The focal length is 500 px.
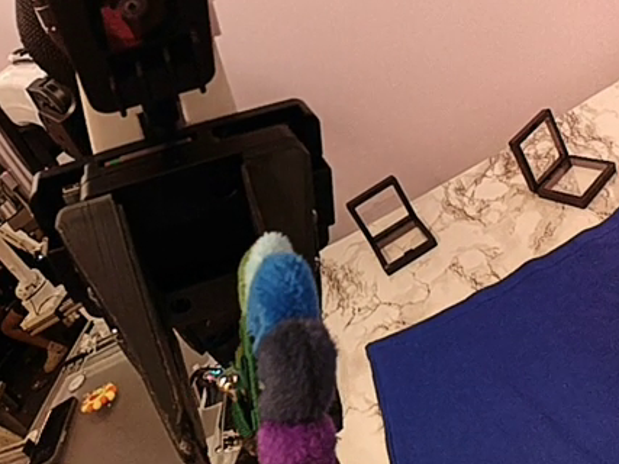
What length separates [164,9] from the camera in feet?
0.330

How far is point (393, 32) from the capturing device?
0.610m

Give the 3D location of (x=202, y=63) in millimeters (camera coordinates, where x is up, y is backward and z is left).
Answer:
(43, -119, 27)

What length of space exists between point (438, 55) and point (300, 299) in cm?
61.9

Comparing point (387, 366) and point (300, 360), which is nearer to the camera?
point (300, 360)

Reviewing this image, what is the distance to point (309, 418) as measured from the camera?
0.241 ft

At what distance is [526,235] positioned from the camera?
483 mm

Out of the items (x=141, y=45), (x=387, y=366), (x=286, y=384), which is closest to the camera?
(x=286, y=384)

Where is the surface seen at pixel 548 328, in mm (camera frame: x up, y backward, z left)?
(-82, -376, -199)

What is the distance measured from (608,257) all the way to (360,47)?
1.329 feet

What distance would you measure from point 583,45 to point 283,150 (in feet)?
2.177

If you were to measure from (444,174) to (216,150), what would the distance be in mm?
601

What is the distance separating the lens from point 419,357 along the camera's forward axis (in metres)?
0.439

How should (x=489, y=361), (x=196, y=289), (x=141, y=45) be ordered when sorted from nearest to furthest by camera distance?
(x=141, y=45)
(x=196, y=289)
(x=489, y=361)

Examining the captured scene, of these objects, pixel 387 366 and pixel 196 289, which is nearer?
pixel 196 289

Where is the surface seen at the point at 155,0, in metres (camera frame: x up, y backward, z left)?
(0.051, -0.097, 0.034)

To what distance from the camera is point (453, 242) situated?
54.9 centimetres

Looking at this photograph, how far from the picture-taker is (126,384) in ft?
2.417

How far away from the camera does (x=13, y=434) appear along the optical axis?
124.6cm

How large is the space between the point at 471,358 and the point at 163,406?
13.60 inches

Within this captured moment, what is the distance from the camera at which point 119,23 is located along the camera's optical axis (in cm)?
9.9

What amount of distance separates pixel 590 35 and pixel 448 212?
349 mm
